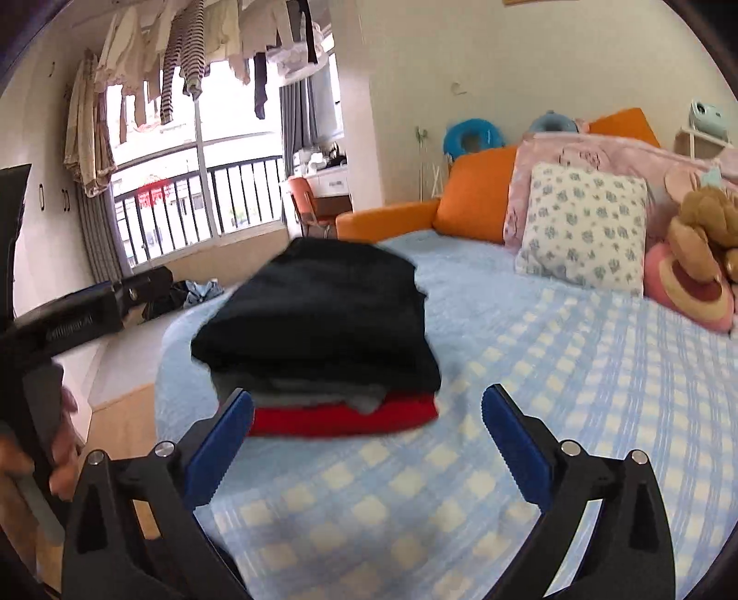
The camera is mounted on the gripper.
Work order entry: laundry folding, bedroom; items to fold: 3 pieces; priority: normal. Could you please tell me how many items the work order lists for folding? 3 pieces
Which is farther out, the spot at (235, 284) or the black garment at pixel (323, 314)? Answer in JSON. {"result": "spot at (235, 284)"}
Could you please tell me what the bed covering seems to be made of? It seems to be made of soft fabric.
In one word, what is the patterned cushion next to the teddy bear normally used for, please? Resting
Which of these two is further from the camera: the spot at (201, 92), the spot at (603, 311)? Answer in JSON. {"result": "spot at (201, 92)"}
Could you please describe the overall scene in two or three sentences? The photo shows a bright bedroom with a stack of folded fabric items on a bed covered in a blue checked spread. Cushions and soft toys sit along the far side of the bed, and clothes hang near a large window with a railing outside. Black gripper jaws with blue pads are visible at the bottom of the view.
